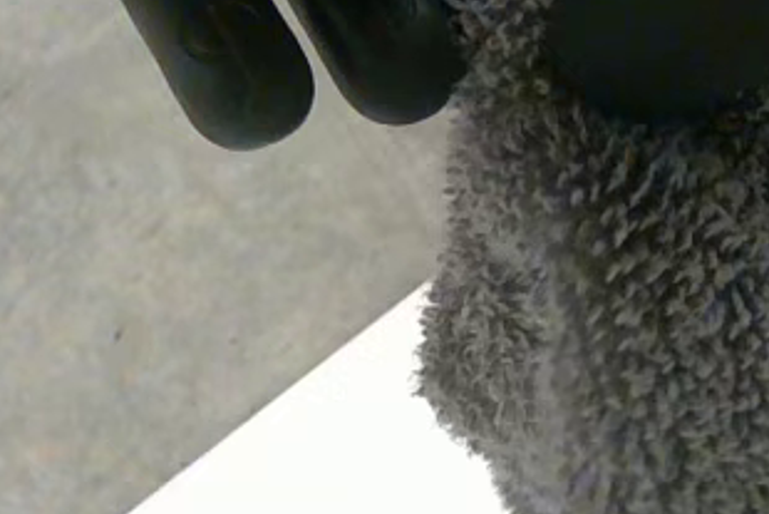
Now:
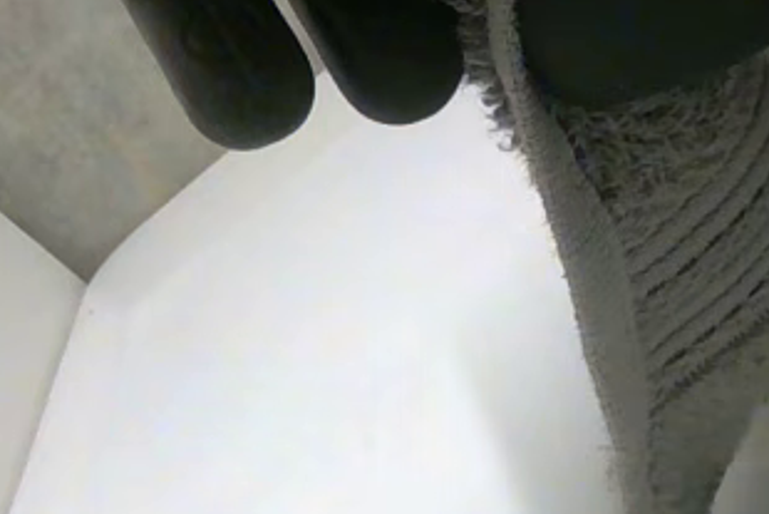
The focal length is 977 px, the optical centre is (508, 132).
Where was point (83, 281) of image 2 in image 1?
out of view
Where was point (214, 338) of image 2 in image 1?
out of view
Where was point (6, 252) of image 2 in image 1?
out of view
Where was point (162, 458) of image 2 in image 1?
out of view
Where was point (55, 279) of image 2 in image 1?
out of view
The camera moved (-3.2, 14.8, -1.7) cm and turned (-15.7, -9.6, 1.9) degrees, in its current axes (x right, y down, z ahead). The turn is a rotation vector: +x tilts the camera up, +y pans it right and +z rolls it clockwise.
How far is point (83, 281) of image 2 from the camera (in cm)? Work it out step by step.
Match in image 1: out of view, so can't triangulate
Depth by eye ≈ 71.7 cm
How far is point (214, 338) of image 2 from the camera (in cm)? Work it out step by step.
Match in image 1: out of view, so can't triangulate
Depth by eye ≈ 48.2 cm
